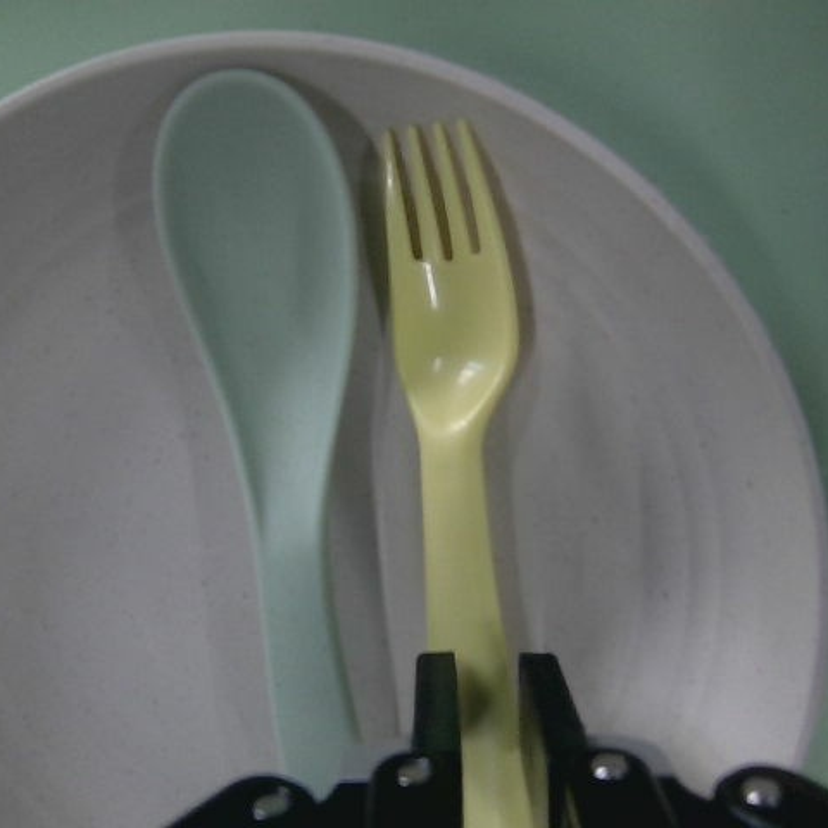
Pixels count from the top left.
[request] From fingertips to the spoon at pixel column 252, row 194, what's the distance in cm? A rough figure will do.
[reply] 11
[request] Which way is the plate at pixel column 68, row 633, left or right of the gripper jaws?
[reply] left
[request] alignment move for the fork at pixel column 454, row 318 in cm? A rough figure will do. Use signs: + is right and up.
[reply] [-1, 8]
